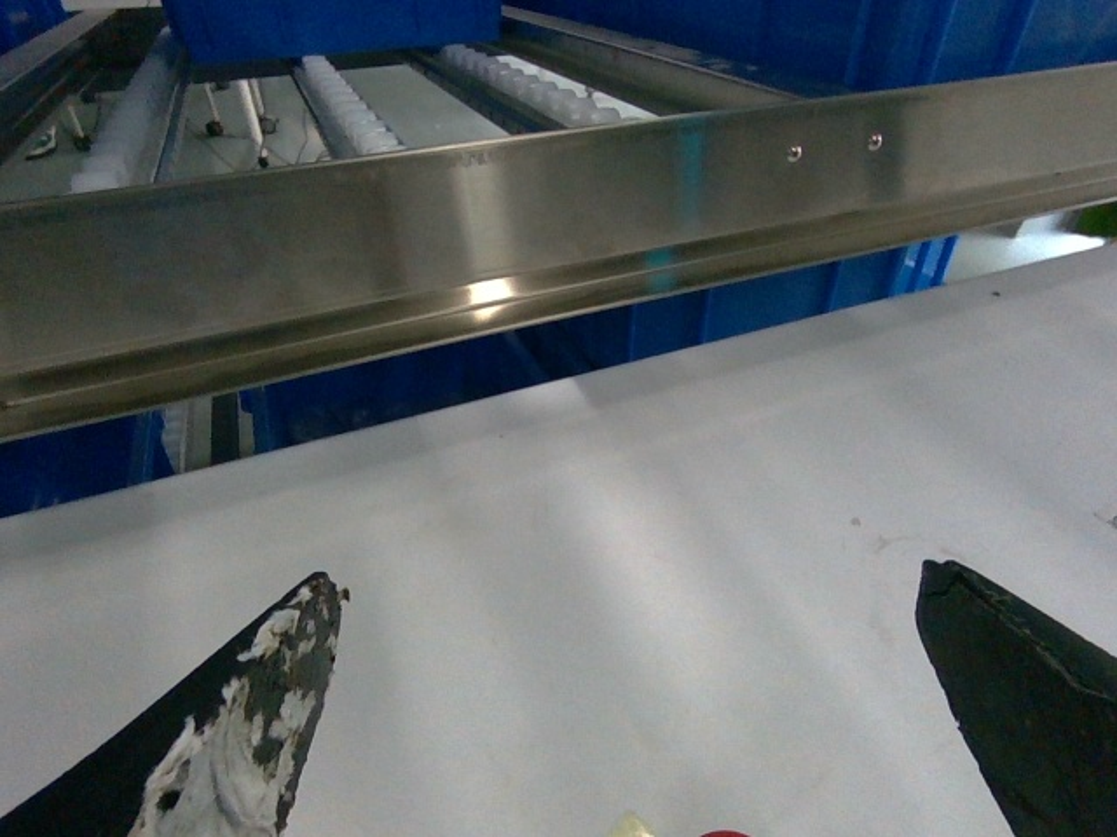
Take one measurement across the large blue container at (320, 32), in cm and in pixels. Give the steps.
Real size ≈ 31.7 cm
Edge pixels: (175, 32), (496, 32)
Size in the image = 496 - 175 = 321 px
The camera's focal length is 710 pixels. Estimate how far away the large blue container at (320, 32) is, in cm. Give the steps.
Distance = focal length · real size / size in the image = 710 · 31.7 / 321 = 70.1 cm
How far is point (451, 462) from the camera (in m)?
0.413
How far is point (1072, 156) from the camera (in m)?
0.487
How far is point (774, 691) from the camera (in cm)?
32.0
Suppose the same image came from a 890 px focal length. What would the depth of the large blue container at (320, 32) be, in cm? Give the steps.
Distance = focal length · real size / size in the image = 890 · 31.7 / 321 = 87.9 cm
